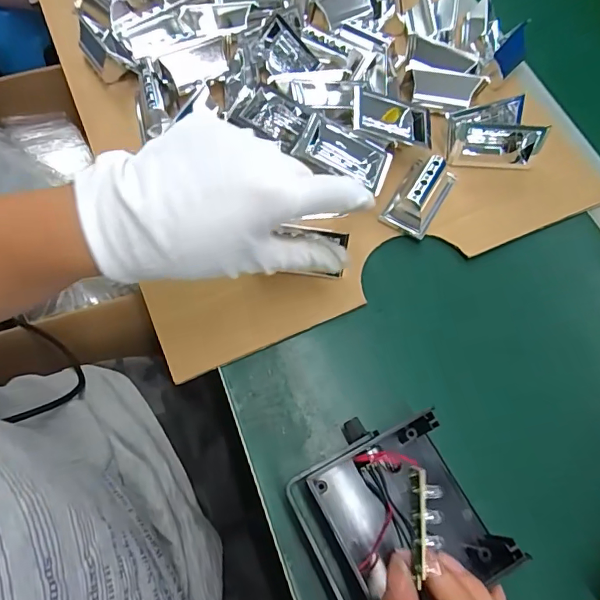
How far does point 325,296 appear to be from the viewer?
0.32m

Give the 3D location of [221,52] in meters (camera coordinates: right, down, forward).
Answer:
(-0.063, -0.198, 0.368)

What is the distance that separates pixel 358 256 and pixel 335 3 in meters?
0.24

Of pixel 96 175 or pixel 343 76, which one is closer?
pixel 96 175

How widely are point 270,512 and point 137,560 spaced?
0.316ft

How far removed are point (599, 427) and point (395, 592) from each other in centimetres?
18.9

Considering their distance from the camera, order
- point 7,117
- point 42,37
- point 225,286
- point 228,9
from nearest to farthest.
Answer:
point 225,286
point 228,9
point 7,117
point 42,37

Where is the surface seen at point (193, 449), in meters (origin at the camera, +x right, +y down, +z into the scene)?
(-0.100, 0.140, 0.433)

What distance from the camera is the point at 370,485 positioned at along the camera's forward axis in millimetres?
271

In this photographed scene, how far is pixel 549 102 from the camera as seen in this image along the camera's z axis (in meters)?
0.40

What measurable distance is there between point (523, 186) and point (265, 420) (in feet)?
0.87

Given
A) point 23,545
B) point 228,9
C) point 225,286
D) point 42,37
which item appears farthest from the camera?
point 42,37

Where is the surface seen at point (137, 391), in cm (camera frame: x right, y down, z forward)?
(-16.0, 9.0, 45.4)

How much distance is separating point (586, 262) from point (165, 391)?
1.232ft

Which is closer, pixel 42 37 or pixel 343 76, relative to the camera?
pixel 343 76

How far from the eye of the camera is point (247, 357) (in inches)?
11.88

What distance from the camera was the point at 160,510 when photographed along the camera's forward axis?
1.232ft

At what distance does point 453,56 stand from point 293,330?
0.26 m

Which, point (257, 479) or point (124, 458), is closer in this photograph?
point (257, 479)

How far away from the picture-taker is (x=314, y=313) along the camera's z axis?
0.31 metres

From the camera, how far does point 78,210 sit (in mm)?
235

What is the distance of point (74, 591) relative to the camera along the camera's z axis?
0.744ft

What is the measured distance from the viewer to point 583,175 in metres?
0.36
